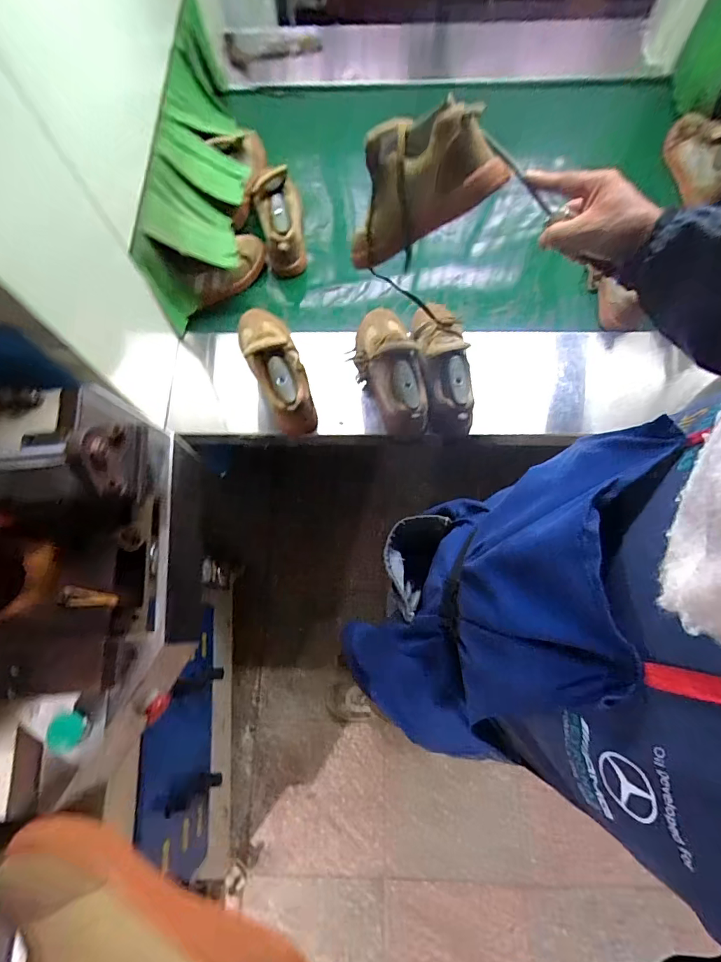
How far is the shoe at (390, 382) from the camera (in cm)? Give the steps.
Edges: (373, 309), (406, 439)
Actual size parallel to the image plane ≈ 26.1 cm
Size in pixels = sqrt((406 - 373)^2 + (439 - 309)^2) = 134 px
Focal length ≈ 450 px
Distance from the camera = focal length * actual size / size in pixels = 450 * 26.1 / 134 = 87.6 cm
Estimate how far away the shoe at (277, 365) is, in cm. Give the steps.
Edges: (251, 308), (305, 435)
Actual size parallel to the image plane ≈ 26.2 cm
Size in pixels = sqrt((305 - 251)^2 + (435 - 308)^2) = 138 px
Distance from the camera = focal length * actual size / size in pixels = 450 * 26.2 / 138 = 85.4 cm
